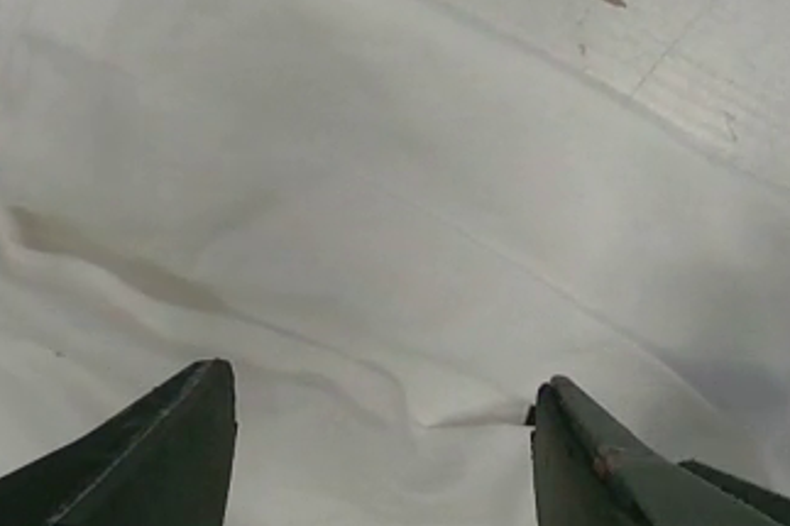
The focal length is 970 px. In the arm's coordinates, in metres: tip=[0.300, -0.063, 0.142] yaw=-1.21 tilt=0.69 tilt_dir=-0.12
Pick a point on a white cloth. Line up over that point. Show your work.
White cloth: at (199, 140)
Going straight down, the gripper lands at: (234, 215)
Error right in the image ≈ -0.008 m
Error up in the image ≈ 0.021 m
Image right, in the arm's axes = (cos(yaw), sin(yaw)) = (cos(-1.21), sin(-1.21)) = (0.353, -0.936)
Image up, in the arm's axes = (-sin(yaw), cos(yaw)) = (0.936, 0.353)
Move = error right × image right + error up × image up = -0.008 × (0.353, -0.936) + 0.021 × (0.936, 0.353) = (0.017, 0.015) m
New position = tip + move = (0.300, -0.063) + (0.017, 0.015) = (0.317, -0.048) m
Distance to move = √(0.017² + 0.015²) = 0.023 m
Already lined up (within 0.02 m)? 0.023 ≥ 0.02, so no
